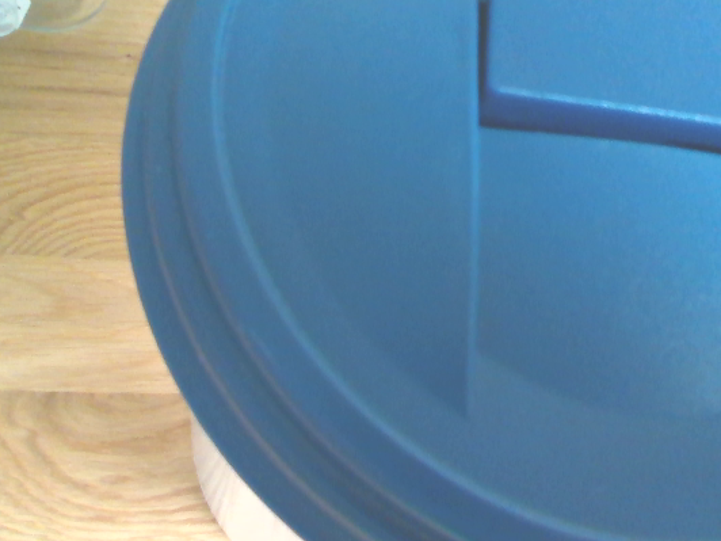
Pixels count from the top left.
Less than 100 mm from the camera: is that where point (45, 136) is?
No
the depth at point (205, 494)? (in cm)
28.8 cm
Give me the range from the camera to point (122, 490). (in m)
0.291 m
